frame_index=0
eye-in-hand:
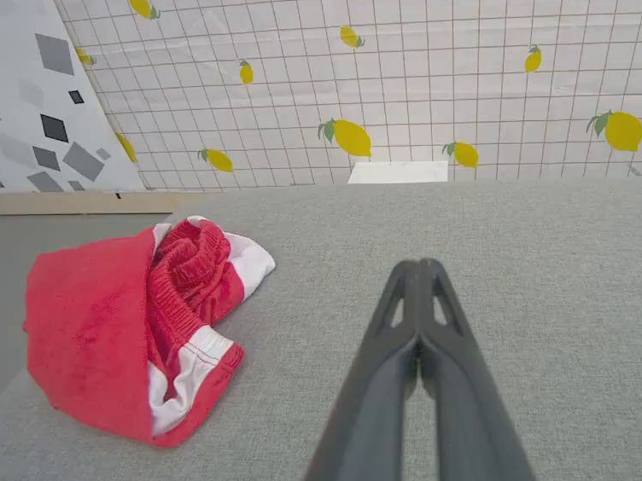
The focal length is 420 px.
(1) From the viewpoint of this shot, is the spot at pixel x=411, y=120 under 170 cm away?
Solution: yes
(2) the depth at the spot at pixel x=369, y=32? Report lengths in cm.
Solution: 79.8
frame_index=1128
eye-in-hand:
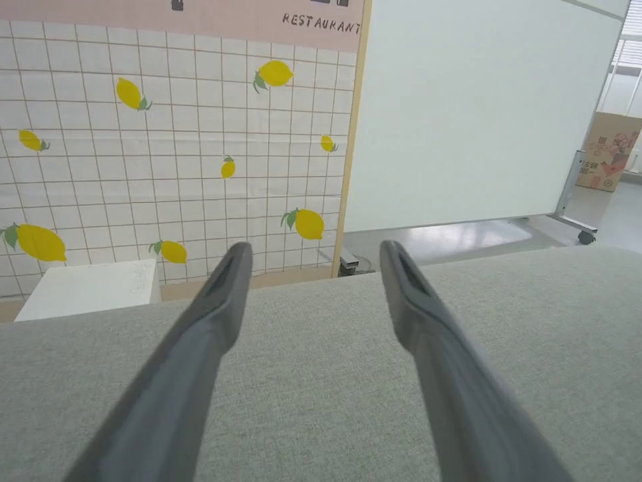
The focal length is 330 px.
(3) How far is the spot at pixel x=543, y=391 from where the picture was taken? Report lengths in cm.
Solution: 22.6
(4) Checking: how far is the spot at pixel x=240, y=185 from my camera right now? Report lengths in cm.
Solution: 72.9
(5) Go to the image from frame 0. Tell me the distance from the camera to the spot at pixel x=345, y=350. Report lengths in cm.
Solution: 26.7
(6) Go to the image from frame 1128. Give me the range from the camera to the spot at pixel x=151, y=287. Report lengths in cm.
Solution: 63.7
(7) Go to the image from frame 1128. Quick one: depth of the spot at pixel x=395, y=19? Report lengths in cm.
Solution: 87.1
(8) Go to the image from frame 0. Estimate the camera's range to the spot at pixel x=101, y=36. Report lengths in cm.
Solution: 94.7
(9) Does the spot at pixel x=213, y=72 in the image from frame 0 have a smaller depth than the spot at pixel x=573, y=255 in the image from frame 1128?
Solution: no
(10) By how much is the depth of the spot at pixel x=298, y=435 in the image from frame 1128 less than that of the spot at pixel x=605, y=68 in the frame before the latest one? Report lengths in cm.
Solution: 53.0
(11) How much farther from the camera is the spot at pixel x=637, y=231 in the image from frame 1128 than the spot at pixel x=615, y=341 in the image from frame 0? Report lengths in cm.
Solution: 151.2
